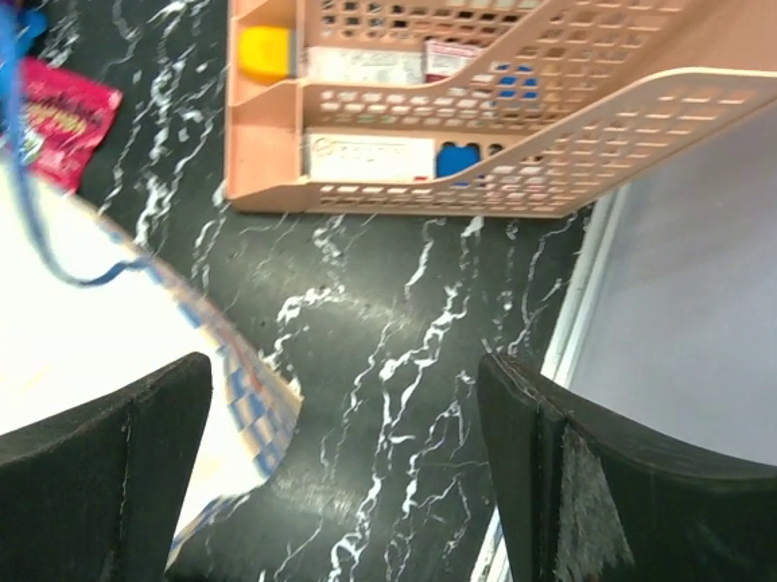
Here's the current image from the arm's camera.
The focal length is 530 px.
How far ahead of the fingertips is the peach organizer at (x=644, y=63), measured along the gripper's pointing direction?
29.4 centimeters along the approach axis.
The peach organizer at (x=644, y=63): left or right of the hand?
My answer: right.
